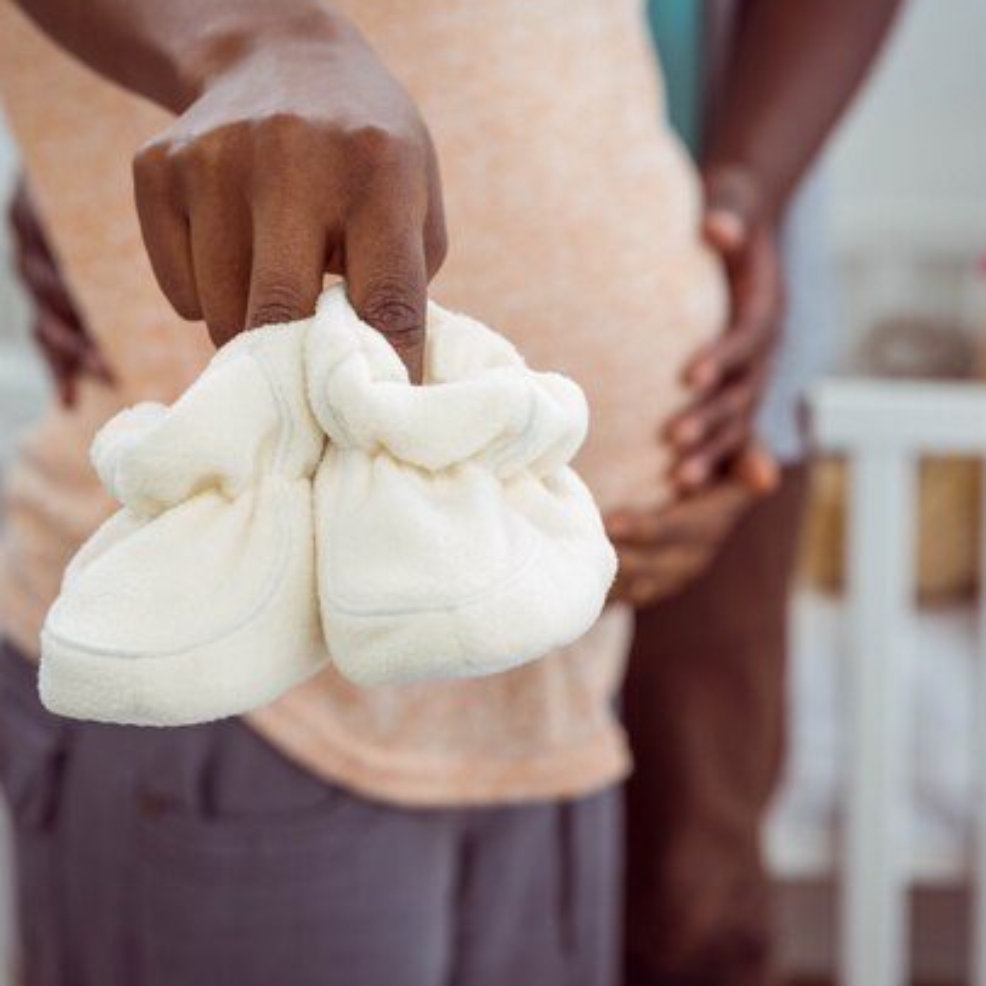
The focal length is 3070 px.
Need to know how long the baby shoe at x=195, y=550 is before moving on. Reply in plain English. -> It comes to about 3.6 inches.
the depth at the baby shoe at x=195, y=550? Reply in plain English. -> 26.6 inches from the camera.
